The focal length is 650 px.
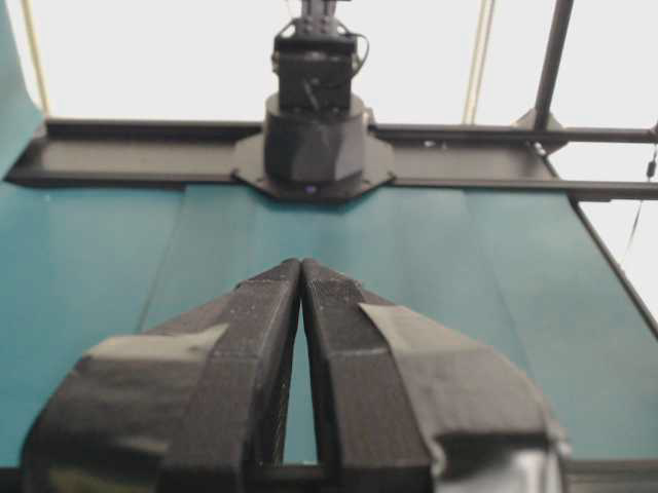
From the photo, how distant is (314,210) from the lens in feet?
1.902

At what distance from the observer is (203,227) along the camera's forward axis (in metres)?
0.547

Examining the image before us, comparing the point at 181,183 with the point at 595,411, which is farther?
the point at 181,183

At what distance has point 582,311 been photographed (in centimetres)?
47.3

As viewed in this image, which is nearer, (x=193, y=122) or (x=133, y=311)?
(x=133, y=311)

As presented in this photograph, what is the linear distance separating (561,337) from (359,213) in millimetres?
205

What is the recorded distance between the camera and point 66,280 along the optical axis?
19.09 inches

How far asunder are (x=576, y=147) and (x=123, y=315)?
50.6 cm

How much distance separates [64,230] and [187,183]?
0.120 m

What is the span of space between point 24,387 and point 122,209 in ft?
0.738

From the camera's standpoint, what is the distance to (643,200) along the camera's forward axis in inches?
24.27

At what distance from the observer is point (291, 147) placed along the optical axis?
56.6 centimetres

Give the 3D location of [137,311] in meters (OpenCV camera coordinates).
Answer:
(-0.125, 0.049, 0.454)

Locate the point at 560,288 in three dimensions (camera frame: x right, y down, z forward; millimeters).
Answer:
(186, 35, 498)

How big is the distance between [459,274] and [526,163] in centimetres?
22.1

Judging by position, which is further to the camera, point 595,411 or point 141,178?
point 141,178

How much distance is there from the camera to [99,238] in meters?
0.537

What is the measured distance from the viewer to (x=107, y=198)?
0.596 m

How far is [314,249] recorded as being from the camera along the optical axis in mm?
526

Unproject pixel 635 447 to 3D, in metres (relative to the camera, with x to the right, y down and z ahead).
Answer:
(0.180, 0.116, 0.366)

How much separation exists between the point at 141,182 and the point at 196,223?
0.095 meters
